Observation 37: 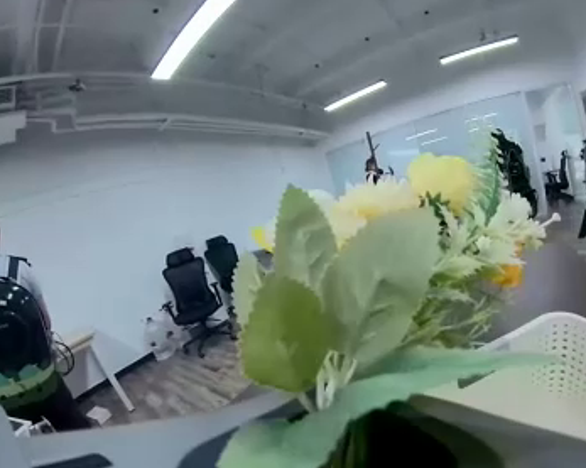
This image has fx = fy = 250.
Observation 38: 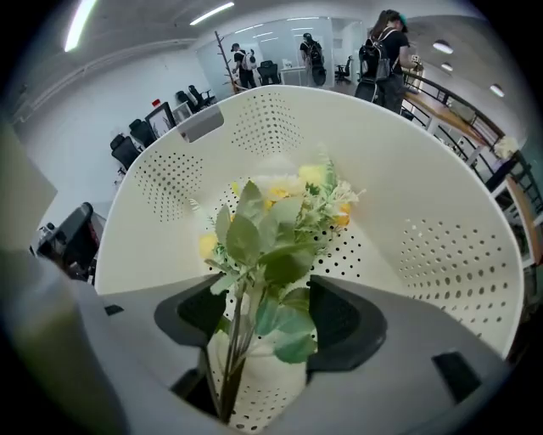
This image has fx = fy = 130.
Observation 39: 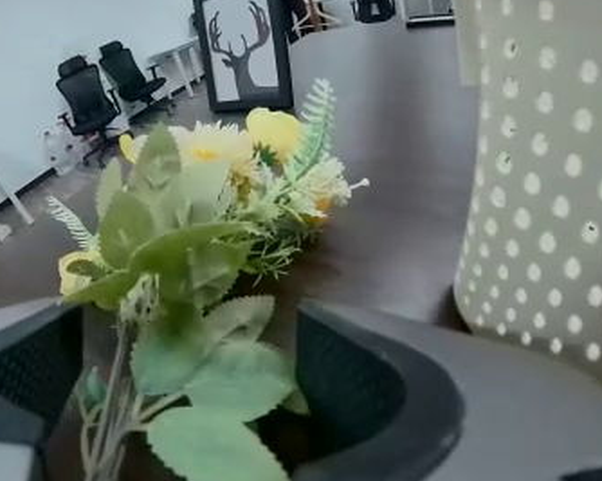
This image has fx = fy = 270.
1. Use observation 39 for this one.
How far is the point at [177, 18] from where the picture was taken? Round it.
around 3.0 m
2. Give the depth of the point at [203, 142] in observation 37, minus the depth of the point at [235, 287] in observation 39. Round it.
4.0 m
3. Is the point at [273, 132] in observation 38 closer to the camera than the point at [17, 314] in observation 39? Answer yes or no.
no
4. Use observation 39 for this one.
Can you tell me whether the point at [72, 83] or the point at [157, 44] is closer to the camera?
the point at [72, 83]
